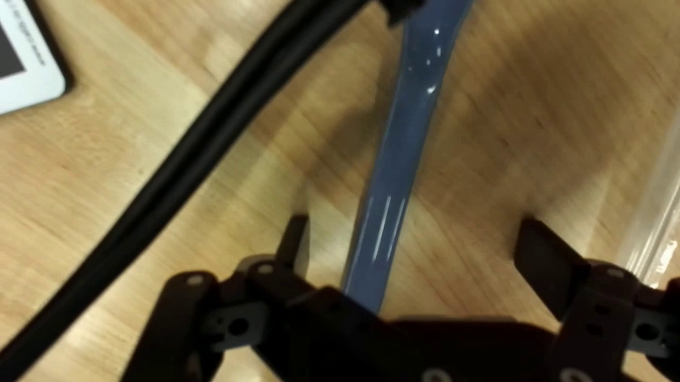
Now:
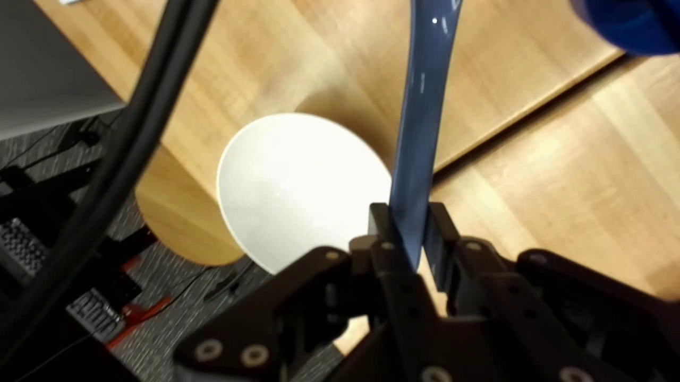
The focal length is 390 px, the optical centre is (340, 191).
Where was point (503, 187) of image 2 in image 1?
out of view
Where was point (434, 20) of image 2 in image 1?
moved
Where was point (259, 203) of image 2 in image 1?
out of view
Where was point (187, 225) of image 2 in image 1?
out of view
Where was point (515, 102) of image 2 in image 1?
out of view
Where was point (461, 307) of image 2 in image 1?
on the gripper
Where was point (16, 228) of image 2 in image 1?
out of view
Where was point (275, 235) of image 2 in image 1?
out of view
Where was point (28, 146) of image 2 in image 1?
out of view
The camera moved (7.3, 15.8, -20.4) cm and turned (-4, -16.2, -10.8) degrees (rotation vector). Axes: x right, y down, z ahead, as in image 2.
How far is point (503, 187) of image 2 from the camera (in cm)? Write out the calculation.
Match in image 1: out of view, so can't triangulate
Estimated depth ≈ 36.1 cm
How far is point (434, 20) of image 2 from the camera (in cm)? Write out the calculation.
Match in image 1: it moved, so can't triangulate
Estimated depth ≈ 13.7 cm
